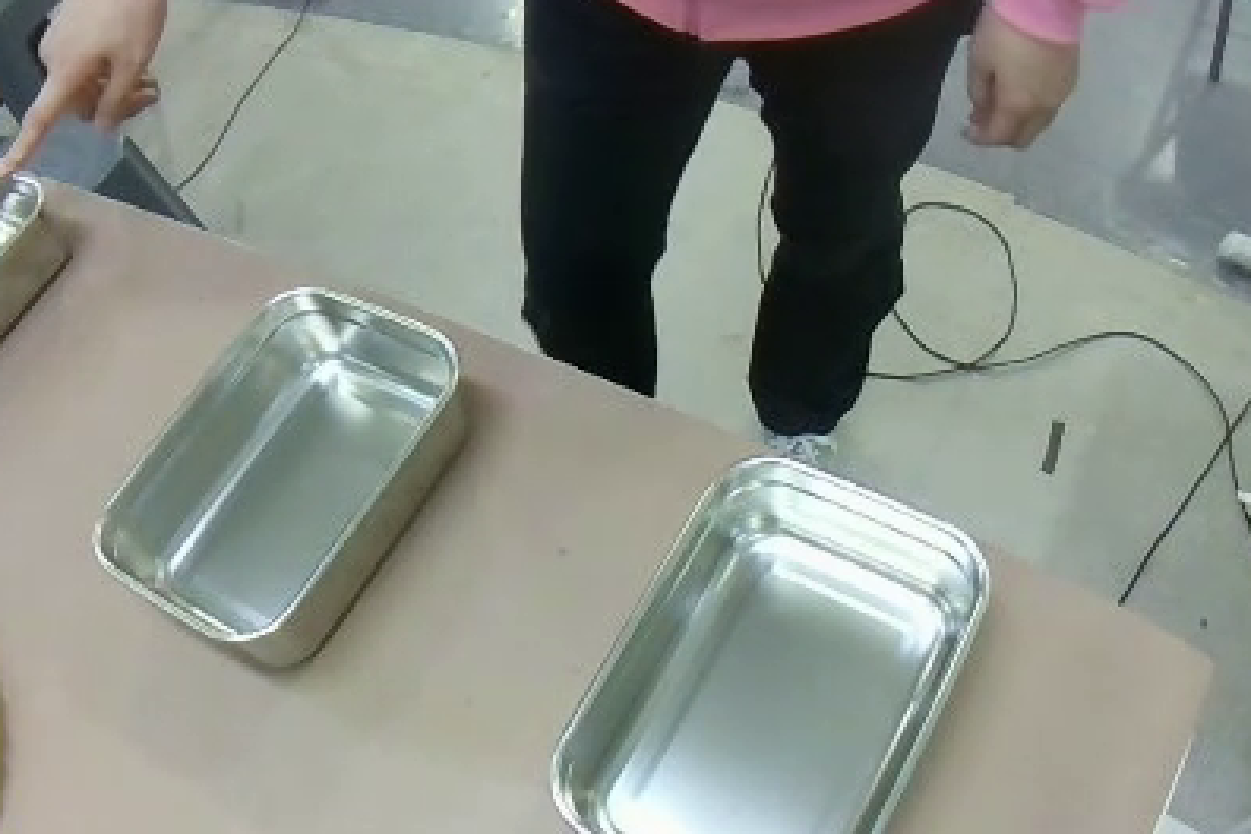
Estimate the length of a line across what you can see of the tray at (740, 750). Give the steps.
Actual size ≈ 13.5 cm
Edge pixels: (637, 612), (914, 763)
Apparent size = sqrt((914 - 637)^2 + (763 - 612)^2) = 315 px
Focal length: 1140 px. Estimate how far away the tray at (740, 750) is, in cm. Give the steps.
Depth = focal length * actual size / apparent size = 1140 * 13.5 / 315 = 48.9 cm
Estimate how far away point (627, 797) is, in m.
0.488
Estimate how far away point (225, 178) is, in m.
2.079
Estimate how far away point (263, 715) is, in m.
0.548
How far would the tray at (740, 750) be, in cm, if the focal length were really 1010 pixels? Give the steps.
Depth = focal length * actual size / apparent size = 1010 * 13.5 / 315 = 43.3 cm
